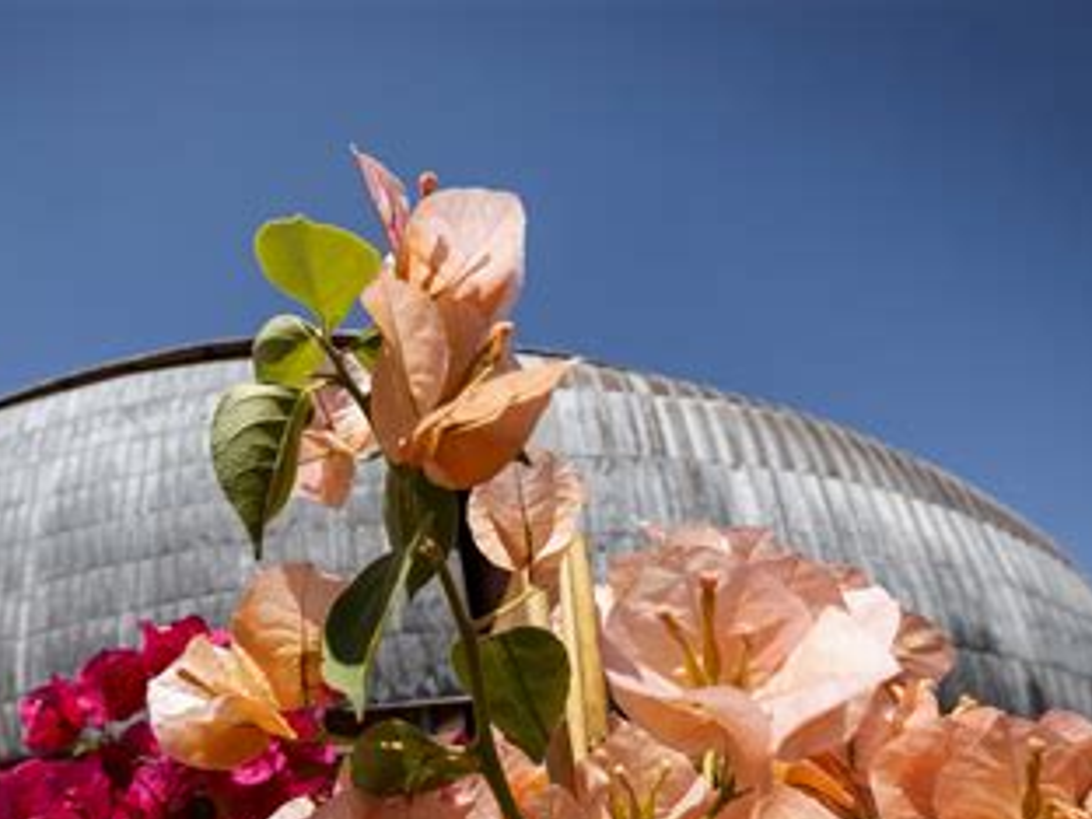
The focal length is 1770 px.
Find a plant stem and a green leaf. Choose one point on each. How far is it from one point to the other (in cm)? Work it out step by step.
Plant stem: at (498, 775), depth ≈ 35.6 cm
Green leaf: at (257, 449), depth ≈ 37.8 cm
Offset across the image ≈ 8.4 cm
Depth offset = 37.8 − 35.6 = 2.2 cm
Distance = √(offset across the image² + depth offset²) = √(8.4² + 2.2²) = 8.7 cm
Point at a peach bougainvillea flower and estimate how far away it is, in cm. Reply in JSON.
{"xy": [453, 334], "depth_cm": 37.0}
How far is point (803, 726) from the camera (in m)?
0.338
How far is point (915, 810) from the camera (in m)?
0.391
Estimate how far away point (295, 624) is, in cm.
41.7
